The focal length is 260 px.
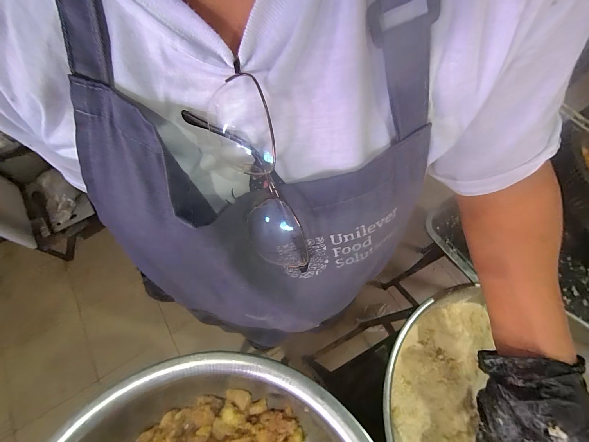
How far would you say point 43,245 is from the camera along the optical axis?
106.9 cm

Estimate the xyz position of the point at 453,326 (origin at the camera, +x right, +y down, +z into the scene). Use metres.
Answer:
(0.226, 0.150, 0.370)

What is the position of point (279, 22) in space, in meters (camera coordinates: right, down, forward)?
(-0.008, -0.099, 0.130)

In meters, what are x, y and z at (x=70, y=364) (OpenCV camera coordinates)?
(-0.902, 0.578, 1.047)

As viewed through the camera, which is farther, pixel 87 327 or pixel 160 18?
pixel 87 327

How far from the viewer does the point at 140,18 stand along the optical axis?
5.21 inches

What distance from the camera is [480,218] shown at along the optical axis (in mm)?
292

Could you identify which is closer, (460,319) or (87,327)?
(460,319)

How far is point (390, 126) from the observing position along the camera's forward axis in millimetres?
162

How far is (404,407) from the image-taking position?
32.2 cm

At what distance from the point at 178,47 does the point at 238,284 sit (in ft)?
0.468

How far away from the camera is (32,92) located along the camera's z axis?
0.480 feet

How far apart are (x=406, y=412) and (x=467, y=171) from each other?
0.292m

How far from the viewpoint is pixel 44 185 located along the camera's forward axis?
107.0 centimetres

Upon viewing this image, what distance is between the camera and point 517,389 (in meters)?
0.253

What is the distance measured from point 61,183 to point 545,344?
1475 mm

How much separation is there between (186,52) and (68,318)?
142.5 cm

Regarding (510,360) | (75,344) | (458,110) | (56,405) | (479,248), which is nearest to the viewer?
(458,110)

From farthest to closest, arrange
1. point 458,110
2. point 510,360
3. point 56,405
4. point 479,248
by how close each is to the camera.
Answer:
point 56,405 > point 479,248 > point 510,360 > point 458,110

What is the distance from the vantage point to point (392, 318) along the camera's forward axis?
876 mm

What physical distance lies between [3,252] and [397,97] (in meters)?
1.616

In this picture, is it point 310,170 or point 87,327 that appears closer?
point 310,170

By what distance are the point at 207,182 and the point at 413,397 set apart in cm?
36.0
